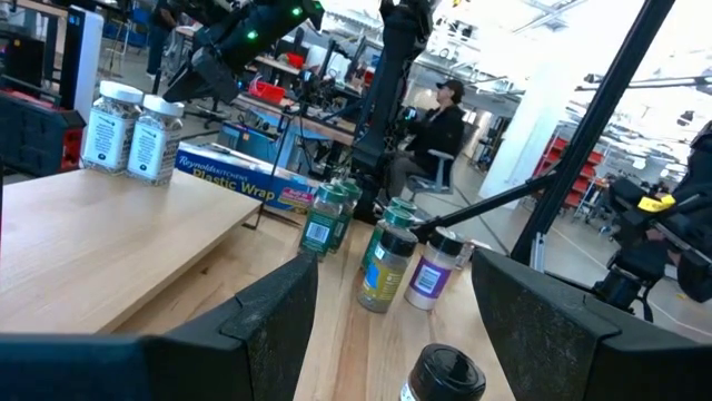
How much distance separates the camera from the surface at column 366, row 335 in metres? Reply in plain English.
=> 0.40 meters or so.
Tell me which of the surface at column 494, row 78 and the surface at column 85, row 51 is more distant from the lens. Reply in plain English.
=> That would be the surface at column 494, row 78.
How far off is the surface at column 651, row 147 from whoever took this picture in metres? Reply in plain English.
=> Roughly 4.22 meters.
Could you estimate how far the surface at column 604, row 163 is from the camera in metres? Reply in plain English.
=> Somewhere near 4.44 meters.
